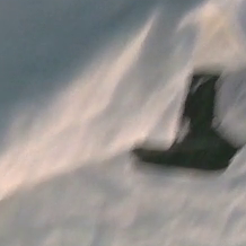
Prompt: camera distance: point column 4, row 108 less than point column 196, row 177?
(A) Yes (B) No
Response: (A) Yes

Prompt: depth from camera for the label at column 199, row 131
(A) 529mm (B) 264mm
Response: (B) 264mm

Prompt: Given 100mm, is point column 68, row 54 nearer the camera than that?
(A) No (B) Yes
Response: (A) No

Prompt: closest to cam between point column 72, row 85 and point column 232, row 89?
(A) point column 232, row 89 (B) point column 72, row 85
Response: (B) point column 72, row 85

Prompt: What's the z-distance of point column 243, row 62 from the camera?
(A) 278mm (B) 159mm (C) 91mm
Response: (A) 278mm

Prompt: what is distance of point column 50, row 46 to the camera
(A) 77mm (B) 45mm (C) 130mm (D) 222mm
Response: (D) 222mm

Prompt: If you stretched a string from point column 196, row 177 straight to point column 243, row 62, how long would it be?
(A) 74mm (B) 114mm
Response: (A) 74mm

